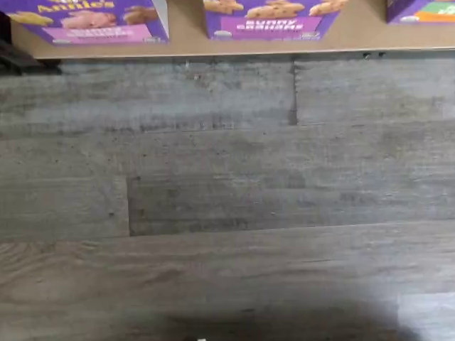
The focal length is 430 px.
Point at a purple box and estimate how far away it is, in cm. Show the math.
Location: (232, 19)
Endpoints: (206, 20), (333, 20)
Size in the image = 333 − 206 = 127 px
Actual size ≈ 13.4 cm
Distance = focal length × actual size / size in the image = 430 × 13.4 / 127 = 45.4 cm
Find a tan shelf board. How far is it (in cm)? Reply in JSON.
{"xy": [360, 28], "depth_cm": 52.8}
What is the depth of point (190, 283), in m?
0.597
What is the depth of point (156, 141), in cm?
59.5
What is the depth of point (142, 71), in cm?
59.5
